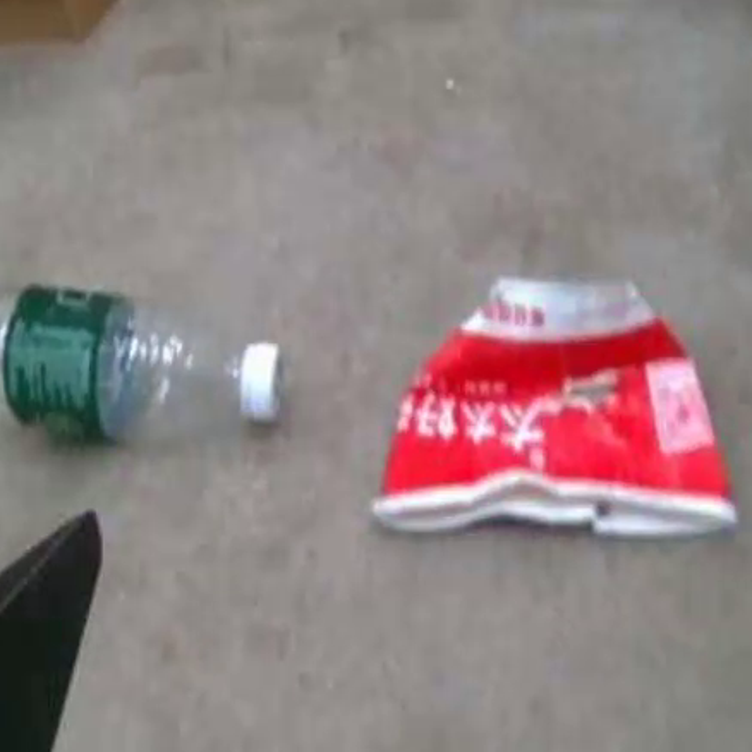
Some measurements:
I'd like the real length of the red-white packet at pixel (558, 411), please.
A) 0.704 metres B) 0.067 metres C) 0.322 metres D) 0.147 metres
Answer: D
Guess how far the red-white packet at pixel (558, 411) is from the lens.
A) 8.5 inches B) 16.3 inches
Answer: B
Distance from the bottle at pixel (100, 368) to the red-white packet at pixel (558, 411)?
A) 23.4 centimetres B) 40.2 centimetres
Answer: A
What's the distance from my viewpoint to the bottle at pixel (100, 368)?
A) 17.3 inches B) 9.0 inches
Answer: A
